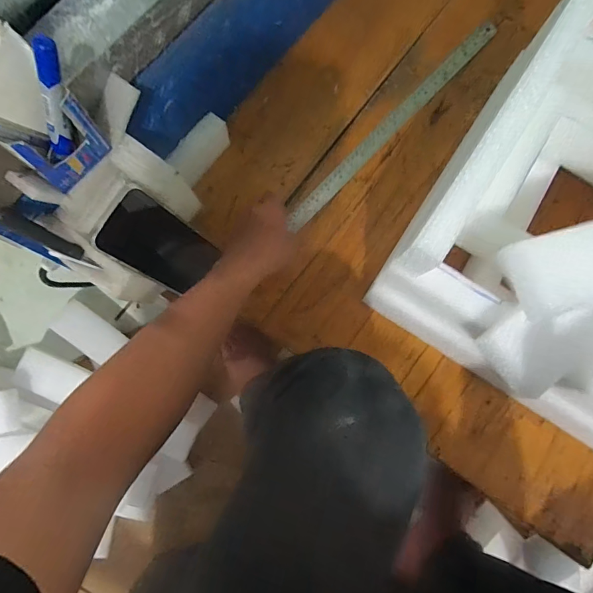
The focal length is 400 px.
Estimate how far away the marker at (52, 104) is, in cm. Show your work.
Opposite edges: (43, 35), (63, 159)
Physical size parallel to the image plane ≈ 10.4 cm
Apparent size = √((63 - 43)² + (159 - 35)²) = 126 px
Distance = focal length × physical size / apparent size = 400 × 10.4 / 126 = 33.0 cm
